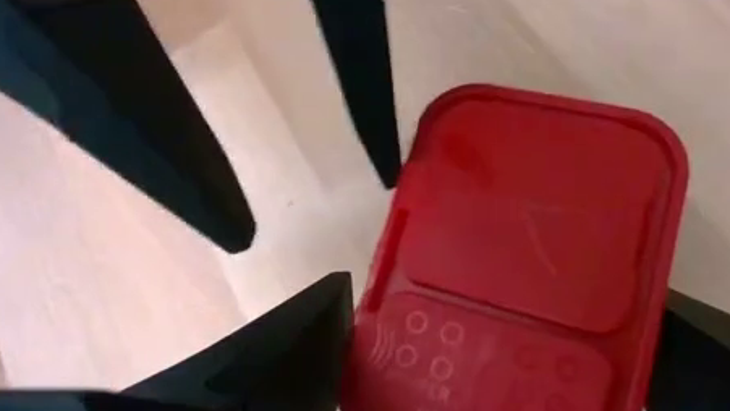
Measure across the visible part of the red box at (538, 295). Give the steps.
True size: about 4.7 cm
Endpoints: (375, 263), (659, 319)
Size in the image = sqrt((659 - 375)^2 + (319 - 263)^2) = 289 px
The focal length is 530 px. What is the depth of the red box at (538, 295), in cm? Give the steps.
Depth = focal length * true size / size in the image = 530 * 4.7 / 289 = 8.6 cm
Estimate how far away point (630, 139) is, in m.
0.087
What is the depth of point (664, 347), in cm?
8.6
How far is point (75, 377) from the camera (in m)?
0.199
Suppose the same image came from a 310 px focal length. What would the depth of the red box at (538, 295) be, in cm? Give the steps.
Depth = focal length * true size / size in the image = 310 * 4.7 / 289 = 5.0 cm
